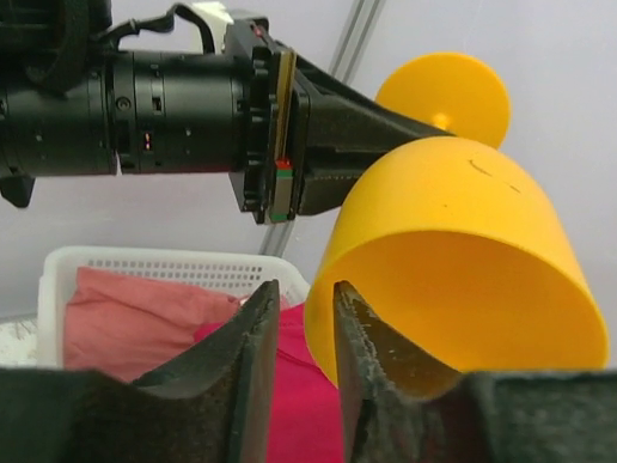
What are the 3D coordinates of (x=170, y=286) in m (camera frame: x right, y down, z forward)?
(-0.186, 0.074, 0.631)

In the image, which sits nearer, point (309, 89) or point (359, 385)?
point (359, 385)

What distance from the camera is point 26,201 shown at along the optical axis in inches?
8.70

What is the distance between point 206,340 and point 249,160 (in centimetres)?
12.1

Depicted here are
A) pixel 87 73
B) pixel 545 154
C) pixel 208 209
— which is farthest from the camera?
pixel 208 209

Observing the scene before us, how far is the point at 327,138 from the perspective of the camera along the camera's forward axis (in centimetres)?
19.7

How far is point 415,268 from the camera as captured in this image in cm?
14.3

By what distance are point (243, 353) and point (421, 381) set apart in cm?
3.4

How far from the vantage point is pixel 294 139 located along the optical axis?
0.193m

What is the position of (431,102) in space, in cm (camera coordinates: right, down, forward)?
(6.4, -6.8, 24.5)

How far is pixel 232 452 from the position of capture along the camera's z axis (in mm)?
65

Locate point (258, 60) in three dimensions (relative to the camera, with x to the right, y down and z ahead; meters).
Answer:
(-0.020, -0.068, 0.187)

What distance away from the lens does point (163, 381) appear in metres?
0.073

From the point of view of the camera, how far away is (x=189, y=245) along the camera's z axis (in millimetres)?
761

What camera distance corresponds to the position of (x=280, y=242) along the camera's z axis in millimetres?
852

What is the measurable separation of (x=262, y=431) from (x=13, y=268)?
0.633 meters

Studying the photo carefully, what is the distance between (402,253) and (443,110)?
0.435 ft

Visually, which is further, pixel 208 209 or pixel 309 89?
pixel 208 209

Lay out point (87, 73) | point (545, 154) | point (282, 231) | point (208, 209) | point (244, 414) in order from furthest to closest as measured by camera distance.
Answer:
point (282, 231) → point (208, 209) → point (545, 154) → point (87, 73) → point (244, 414)

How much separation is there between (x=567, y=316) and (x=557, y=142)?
44.4 centimetres

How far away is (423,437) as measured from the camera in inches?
1.88

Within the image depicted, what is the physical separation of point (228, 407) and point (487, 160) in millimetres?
123

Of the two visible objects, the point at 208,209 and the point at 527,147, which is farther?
the point at 208,209
